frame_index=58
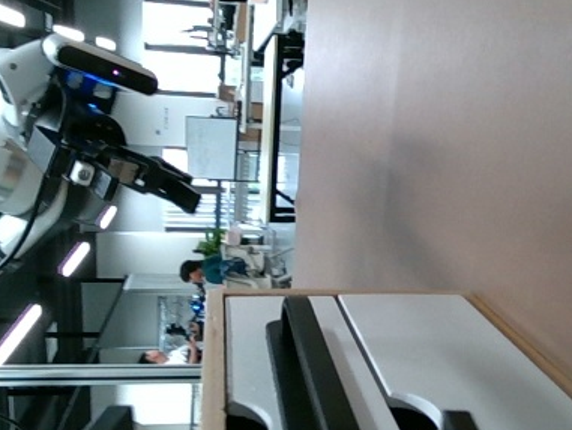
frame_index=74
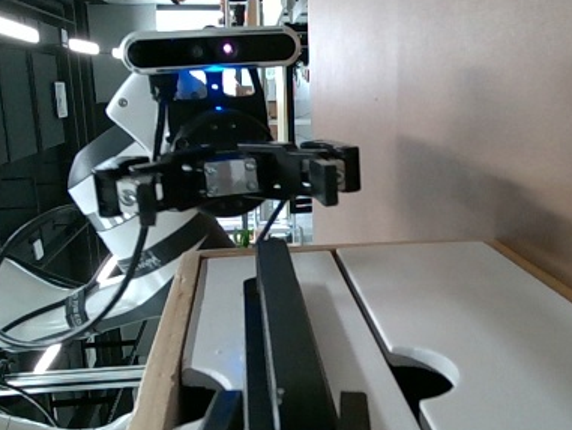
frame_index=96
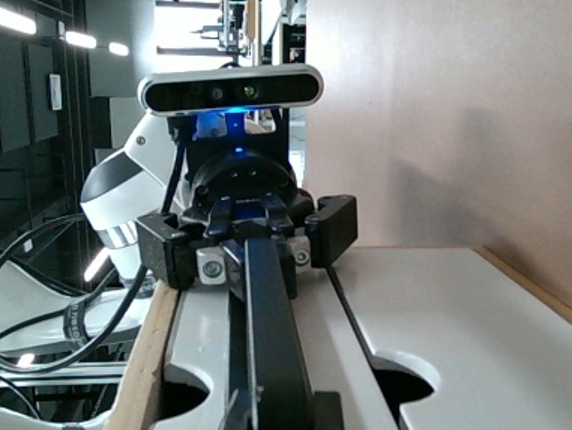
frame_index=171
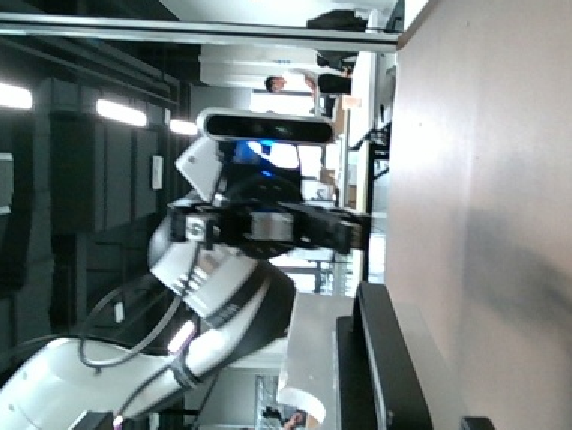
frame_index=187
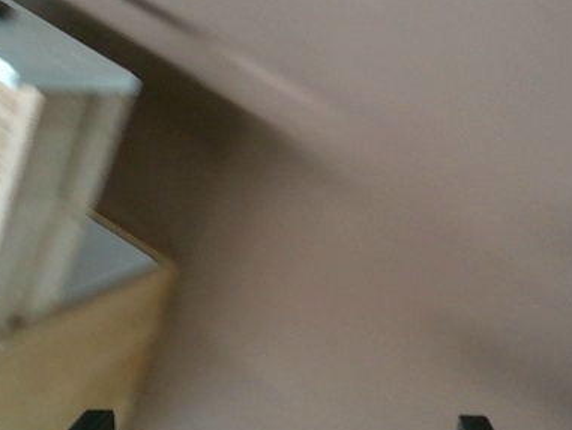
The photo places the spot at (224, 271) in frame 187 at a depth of 45.2 cm.
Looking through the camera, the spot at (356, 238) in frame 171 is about 51.5 cm away.
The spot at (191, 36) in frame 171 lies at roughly 134.2 cm from the camera.
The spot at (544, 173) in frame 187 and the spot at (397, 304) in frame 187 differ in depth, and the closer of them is the spot at (544, 173) in frame 187.
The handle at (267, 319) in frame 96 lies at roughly 18.1 cm from the camera.
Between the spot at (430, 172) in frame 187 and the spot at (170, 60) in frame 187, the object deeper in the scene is the spot at (170, 60) in frame 187.
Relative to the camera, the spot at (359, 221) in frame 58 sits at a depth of 83.8 cm.
